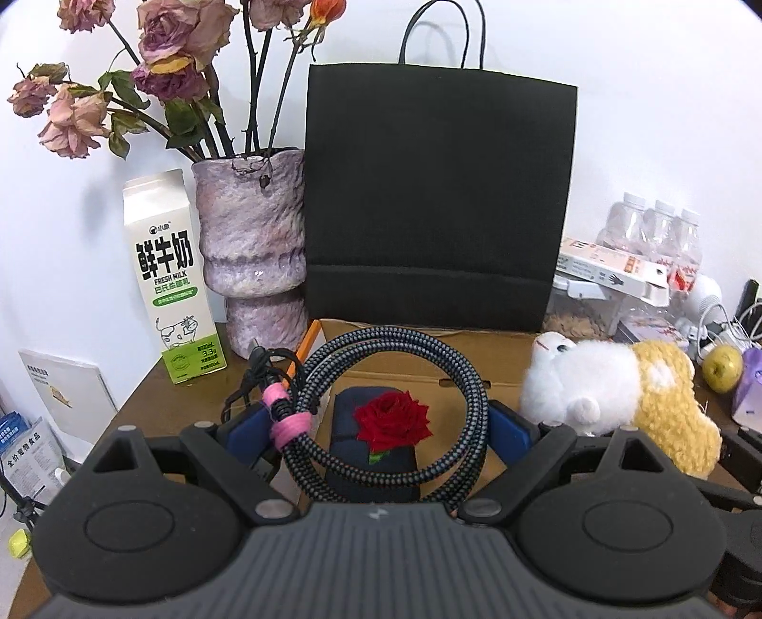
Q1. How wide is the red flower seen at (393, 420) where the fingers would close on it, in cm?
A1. 5.2

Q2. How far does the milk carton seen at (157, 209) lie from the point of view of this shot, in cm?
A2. 28.6

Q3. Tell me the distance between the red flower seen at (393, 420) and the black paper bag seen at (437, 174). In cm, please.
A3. 21.2

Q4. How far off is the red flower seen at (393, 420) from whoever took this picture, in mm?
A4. 254

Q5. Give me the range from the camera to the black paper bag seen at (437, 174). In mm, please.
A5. 298

